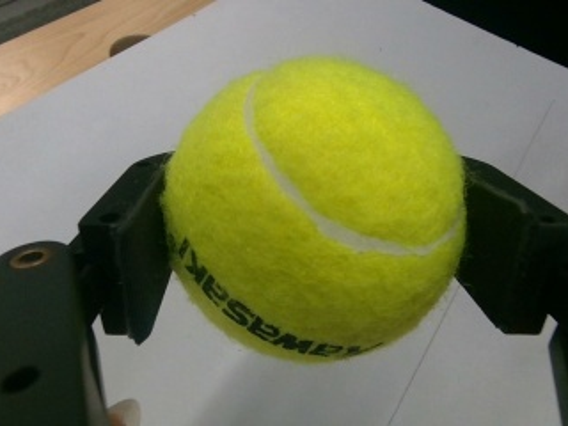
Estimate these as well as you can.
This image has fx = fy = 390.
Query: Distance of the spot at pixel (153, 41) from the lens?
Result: About 31.9 cm.
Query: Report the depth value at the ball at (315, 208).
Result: About 6.9 cm.
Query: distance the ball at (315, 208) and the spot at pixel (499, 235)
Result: About 4.7 cm.
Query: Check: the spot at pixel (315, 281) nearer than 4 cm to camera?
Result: No.
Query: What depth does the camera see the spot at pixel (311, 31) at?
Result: About 35.7 cm.
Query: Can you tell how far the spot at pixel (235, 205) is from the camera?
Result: About 7.3 cm.
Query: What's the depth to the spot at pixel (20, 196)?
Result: About 22.4 cm.
